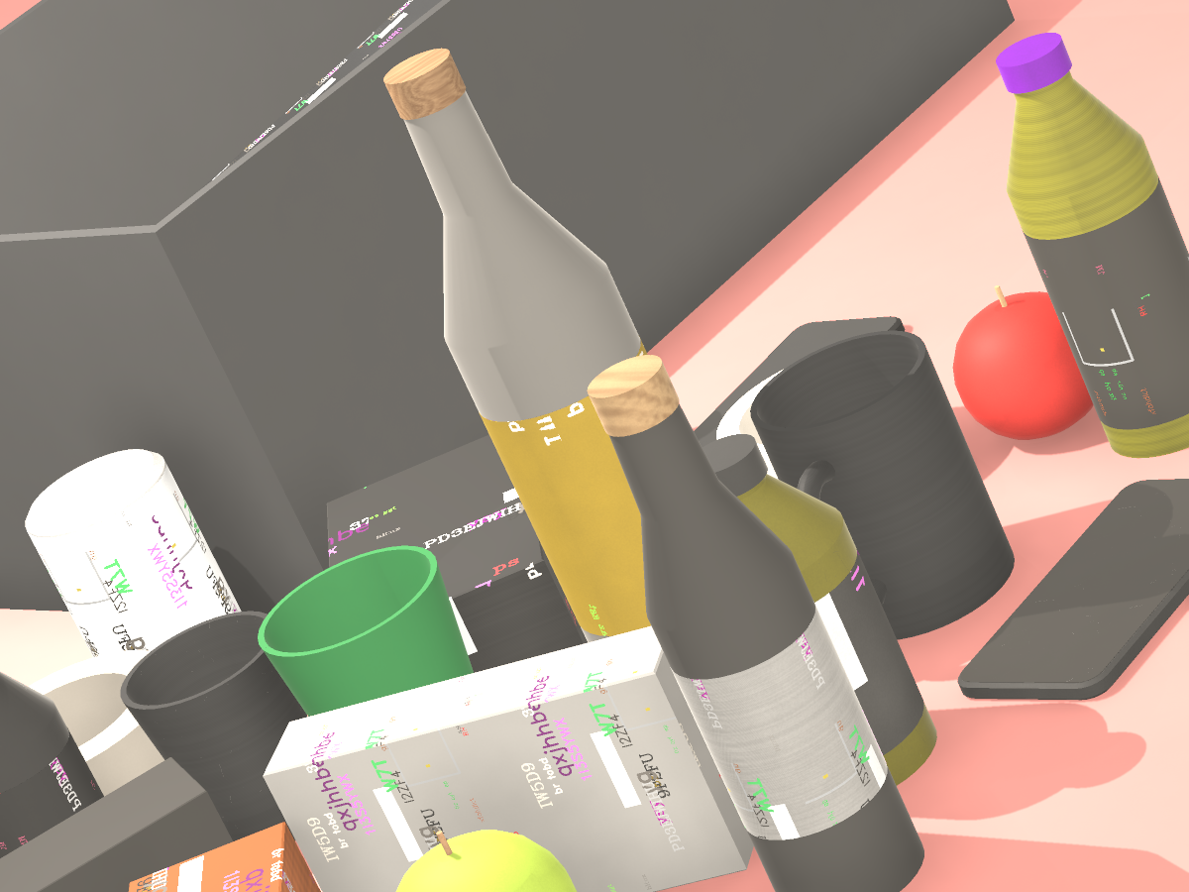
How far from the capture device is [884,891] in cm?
166.5

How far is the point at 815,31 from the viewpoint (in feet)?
7.670

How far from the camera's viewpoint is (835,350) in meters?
1.876

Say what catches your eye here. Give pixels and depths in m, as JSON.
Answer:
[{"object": "phone", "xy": [1093, 603], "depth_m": 1.792}]

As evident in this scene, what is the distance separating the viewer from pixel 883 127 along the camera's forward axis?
7.796 ft

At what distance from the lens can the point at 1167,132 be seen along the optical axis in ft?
7.289

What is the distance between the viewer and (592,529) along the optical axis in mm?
1846

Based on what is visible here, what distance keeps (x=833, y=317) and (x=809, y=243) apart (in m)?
0.109

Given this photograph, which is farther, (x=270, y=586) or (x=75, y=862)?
(x=270, y=586)

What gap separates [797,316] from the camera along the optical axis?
220.7cm

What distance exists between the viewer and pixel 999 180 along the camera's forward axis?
2.256 m

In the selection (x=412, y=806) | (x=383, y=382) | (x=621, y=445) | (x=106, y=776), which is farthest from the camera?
(x=383, y=382)

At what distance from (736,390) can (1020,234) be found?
171mm

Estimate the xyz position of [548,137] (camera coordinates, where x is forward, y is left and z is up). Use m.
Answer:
(2.196, 0.023, 0.156)

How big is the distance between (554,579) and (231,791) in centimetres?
17.0

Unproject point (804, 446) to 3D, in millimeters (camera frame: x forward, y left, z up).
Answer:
(1817, -88, 0)

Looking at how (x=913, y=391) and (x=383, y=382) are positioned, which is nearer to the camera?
(x=913, y=391)

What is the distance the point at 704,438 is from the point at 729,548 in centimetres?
48.7
